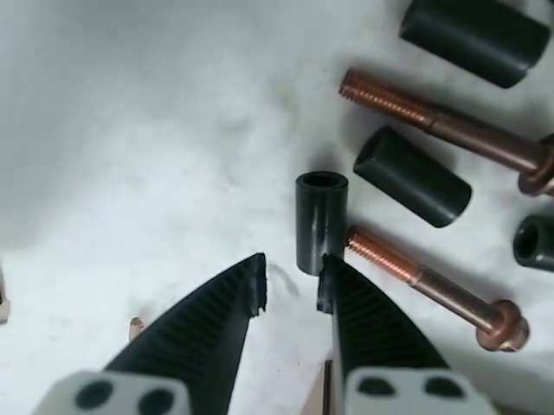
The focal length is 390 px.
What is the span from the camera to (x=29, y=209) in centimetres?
15.4

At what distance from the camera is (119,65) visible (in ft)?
0.414

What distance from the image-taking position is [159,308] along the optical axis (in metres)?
0.172

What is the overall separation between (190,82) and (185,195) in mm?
41

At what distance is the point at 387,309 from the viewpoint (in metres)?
0.103

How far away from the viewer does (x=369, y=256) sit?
0.146 metres

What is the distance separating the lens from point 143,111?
0.132 meters

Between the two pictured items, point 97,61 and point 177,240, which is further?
point 177,240

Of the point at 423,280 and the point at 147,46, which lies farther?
the point at 423,280

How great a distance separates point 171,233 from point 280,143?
0.189 ft

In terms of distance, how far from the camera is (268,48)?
0.121 meters

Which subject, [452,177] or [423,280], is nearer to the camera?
[452,177]

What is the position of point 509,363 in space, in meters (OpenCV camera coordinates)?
(0.098, 0.068, 0.171)

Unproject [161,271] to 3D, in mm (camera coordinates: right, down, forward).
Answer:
(-51, 27, 163)

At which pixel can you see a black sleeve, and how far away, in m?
(320, 220), 0.130 m

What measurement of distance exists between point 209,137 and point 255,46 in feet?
0.110

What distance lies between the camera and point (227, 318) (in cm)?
10.1
